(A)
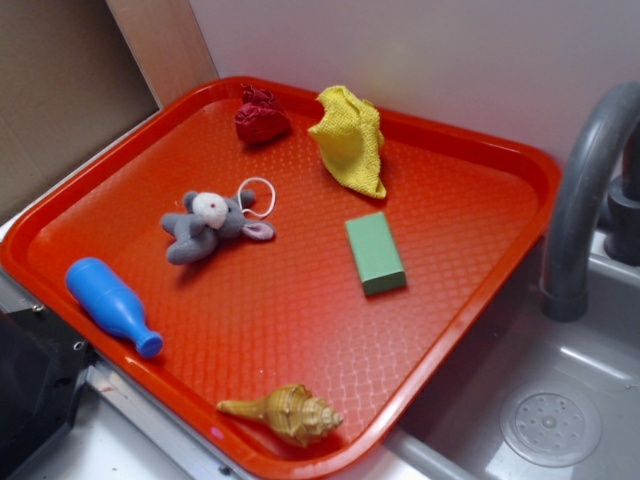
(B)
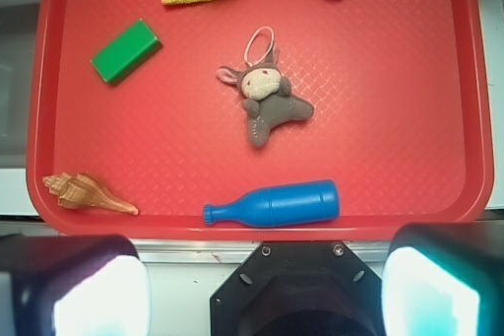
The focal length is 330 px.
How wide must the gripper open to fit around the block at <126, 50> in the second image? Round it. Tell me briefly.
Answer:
The estimated width of the block at <126, 50> in the second image is 3cm.
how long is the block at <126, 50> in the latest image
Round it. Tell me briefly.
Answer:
A ruler laid along the block at <126, 50> in the latest image would read about 6cm.
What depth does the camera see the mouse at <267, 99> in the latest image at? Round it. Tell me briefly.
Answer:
The depth of the mouse at <267, 99> in the latest image is 27cm.
